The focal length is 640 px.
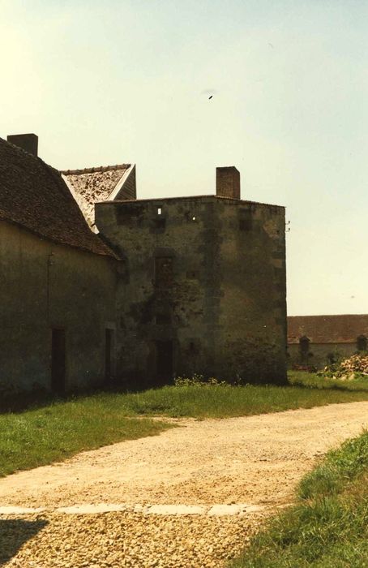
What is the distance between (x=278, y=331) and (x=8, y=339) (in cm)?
996

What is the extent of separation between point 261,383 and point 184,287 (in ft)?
14.1

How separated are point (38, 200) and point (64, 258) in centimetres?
213

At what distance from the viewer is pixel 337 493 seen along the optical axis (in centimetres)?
587

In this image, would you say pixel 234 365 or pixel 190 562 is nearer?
pixel 190 562

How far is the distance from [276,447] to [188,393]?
784 centimetres

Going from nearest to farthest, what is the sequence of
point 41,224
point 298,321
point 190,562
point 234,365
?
point 190,562 → point 41,224 → point 234,365 → point 298,321

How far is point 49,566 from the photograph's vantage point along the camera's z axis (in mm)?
5047

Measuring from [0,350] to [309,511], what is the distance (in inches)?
493

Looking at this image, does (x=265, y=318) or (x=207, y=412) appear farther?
(x=265, y=318)

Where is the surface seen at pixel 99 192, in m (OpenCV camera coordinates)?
(-3.30, -3.55, 25.00)

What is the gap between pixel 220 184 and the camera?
83.4ft

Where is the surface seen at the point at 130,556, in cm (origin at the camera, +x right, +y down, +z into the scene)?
(-42, 217, 513)

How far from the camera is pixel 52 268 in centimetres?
1889

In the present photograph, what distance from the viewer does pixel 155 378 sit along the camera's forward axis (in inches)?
899

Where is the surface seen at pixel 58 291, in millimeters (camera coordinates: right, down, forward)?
(-3749, 231, 19219)

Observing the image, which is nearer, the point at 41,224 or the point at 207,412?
the point at 207,412

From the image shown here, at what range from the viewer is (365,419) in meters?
13.9

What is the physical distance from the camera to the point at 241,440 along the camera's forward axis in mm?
10914

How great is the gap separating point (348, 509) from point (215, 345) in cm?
1705

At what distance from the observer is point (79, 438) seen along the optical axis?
11.0m

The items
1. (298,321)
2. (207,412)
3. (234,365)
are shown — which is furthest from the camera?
(298,321)

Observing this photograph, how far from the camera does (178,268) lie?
22891 millimetres
